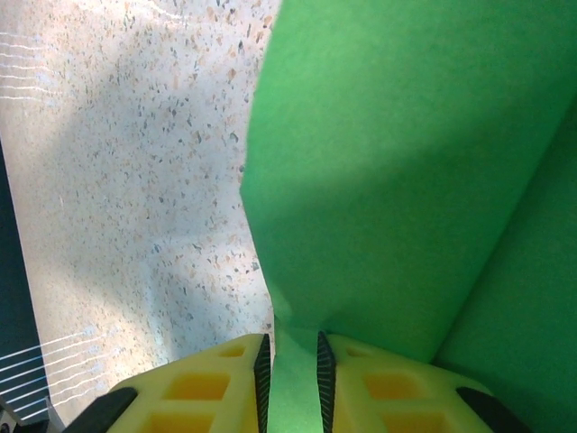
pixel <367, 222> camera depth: 7.7 cm.
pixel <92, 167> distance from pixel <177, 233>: 11.6 cm.
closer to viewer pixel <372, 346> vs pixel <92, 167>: Pixel <372, 346>.
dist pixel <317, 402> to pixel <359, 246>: 4.9 cm.
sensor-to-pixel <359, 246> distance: 8.0 cm.
